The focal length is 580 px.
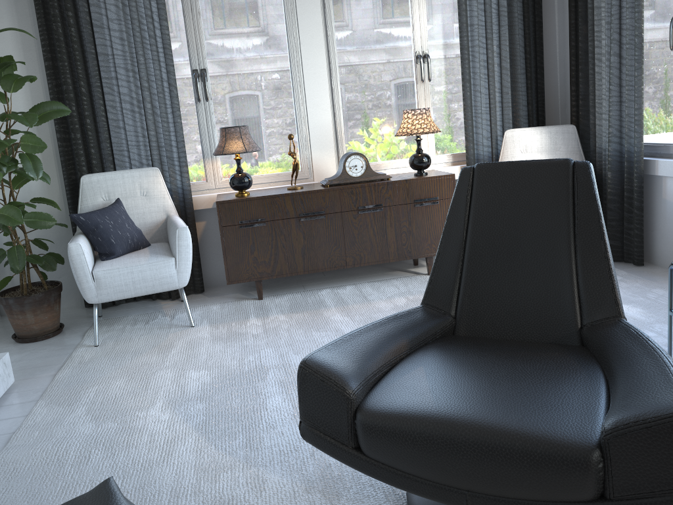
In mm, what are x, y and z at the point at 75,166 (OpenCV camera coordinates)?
(-1542, -372, 3437)

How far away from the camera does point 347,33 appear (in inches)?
146

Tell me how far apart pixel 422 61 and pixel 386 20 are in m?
0.35

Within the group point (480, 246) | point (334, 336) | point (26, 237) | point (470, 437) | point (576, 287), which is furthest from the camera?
point (26, 237)

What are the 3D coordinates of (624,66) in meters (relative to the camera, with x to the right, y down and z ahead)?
(1.61, -0.91, 3.25)

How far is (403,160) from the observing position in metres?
3.88

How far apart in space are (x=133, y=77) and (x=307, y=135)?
1.09m

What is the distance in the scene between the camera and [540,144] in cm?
367

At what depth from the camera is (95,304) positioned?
115 inches

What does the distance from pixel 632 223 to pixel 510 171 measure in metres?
2.04

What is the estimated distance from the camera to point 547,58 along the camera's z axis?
12.9 feet

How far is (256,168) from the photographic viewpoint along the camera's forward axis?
12.3 ft

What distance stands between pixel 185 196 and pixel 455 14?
2.10 m

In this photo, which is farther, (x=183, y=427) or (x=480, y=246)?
(x=183, y=427)

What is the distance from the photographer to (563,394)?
125 cm

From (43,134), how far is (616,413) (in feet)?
11.2

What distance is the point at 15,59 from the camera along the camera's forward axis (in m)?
3.37

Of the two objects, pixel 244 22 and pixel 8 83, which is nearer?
pixel 8 83

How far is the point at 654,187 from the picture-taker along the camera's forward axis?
327 centimetres

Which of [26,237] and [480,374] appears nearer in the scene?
[480,374]

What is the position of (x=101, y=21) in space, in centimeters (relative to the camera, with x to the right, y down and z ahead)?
(-134, -118, 332)

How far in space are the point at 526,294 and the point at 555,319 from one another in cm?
10

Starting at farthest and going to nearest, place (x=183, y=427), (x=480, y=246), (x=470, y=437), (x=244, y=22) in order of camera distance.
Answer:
(x=244, y=22) → (x=183, y=427) → (x=480, y=246) → (x=470, y=437)
